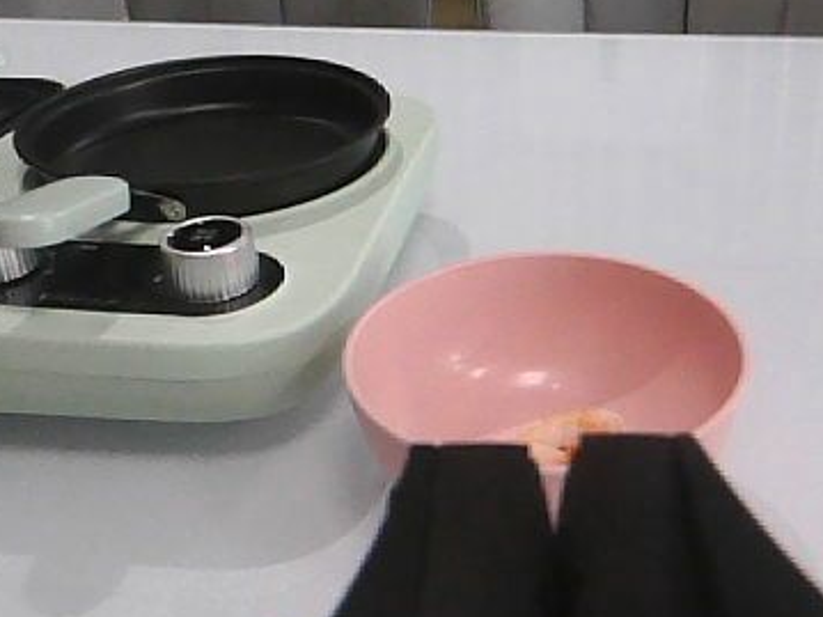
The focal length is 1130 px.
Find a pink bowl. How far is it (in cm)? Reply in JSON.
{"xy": [496, 345], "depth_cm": 42.1}
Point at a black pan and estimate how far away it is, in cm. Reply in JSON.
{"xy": [225, 134], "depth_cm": 55.6}
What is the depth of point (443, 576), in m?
0.09
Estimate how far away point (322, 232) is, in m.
0.45
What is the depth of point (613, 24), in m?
1.34
